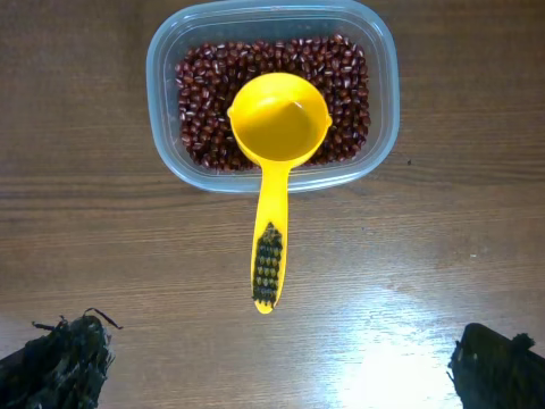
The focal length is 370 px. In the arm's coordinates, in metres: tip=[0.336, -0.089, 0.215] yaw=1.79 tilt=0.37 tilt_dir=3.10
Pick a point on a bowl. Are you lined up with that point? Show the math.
Bowl: pixel (234, 21)
Spot straight below the gripper: (266, 253)
Gap right in the image ≈ -0.018 m
Gap up in the image ≈ 0.141 m
Image right, in the arm's axes = (cos(yaw), sin(yaw)) = (cos(1.79), sin(1.79)) = (-0.217, 0.976)
Image up, in the arm's axes = (-sin(yaw), cos(yaw)) = (-0.976, -0.217)
Move = gap right × image right + gap up × image up = -0.018 × (-0.217, 0.976) + 0.141 × (-0.976, -0.217) = (-0.134, -0.048) m
Target = tip + move = (0.336, -0.089) + (-0.134, -0.048) = (0.202, -0.137) m
Length of the move = √((-0.134)² + (-0.048)²) = 0.142 m
Lined up (within 0.02 m)? 0.142 ≥ 0.02, so no
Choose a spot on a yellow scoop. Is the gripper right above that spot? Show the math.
Yellow scoop: pixel (279, 111)
Spot straight below the gripper: (266, 253)
Gap right in the image ≈ 0.012 m
Gap up in the image ≈ 0.085 m
Image right, in the arm's axes = (cos(yaw), sin(yaw)) = (cos(1.79), sin(1.79)) = (-0.217, 0.976)
Image up, in the arm's axes = (-sin(yaw), cos(yaw)) = (-0.976, -0.217)
Move = gap right × image right + gap up × image up = 0.012 × (-0.217, 0.976) + 0.085 × (-0.976, -0.217) = (-0.086, -0.007) m
Target = tip + move = (0.336, -0.089) + (-0.086, -0.007) = (0.250, -0.096) m
Length of the move = √((-0.086)² + (-0.007)²) = 0.086 m
Lined up (within 0.02 m)? 0.086 ≥ 0.02, so no
